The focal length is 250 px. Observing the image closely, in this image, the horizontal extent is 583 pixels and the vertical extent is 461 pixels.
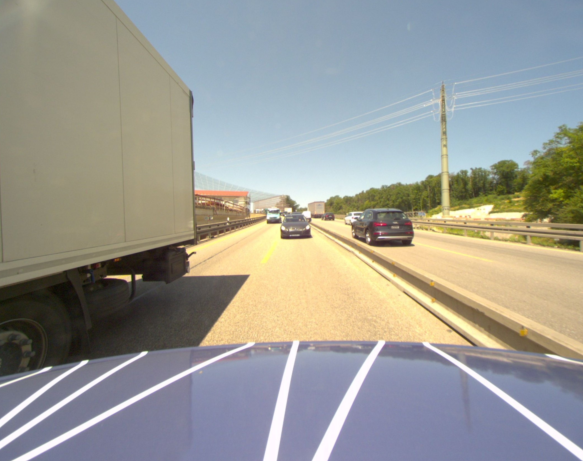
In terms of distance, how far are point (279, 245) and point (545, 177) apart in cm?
7381

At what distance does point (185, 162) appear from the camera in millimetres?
4603

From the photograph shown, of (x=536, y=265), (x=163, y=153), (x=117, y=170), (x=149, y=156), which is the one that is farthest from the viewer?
(x=536, y=265)

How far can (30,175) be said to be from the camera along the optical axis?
1.95 m

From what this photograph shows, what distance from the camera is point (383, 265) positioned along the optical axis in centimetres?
578

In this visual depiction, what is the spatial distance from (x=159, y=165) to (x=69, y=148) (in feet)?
4.97

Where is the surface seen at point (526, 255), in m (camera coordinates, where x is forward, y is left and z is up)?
(8.64, -8.11, -0.85)

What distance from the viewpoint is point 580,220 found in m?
38.9

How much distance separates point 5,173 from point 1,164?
65 mm

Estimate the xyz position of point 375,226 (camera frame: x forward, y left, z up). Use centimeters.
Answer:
(1009, -338, 18)

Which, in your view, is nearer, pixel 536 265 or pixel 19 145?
pixel 19 145

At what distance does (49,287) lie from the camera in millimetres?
2116

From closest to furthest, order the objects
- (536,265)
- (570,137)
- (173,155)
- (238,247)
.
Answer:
1. (173,155)
2. (536,265)
3. (238,247)
4. (570,137)

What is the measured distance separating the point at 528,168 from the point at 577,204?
21089 mm

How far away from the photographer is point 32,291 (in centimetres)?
198

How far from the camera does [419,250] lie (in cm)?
974

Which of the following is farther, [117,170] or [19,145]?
[117,170]

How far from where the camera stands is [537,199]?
59716 millimetres

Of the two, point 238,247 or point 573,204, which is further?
point 573,204

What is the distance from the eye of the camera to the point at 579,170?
4532 cm

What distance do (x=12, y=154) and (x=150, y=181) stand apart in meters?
1.72

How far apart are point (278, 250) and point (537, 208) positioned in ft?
268

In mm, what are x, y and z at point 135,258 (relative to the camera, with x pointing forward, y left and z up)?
(3109, 1877, -322)
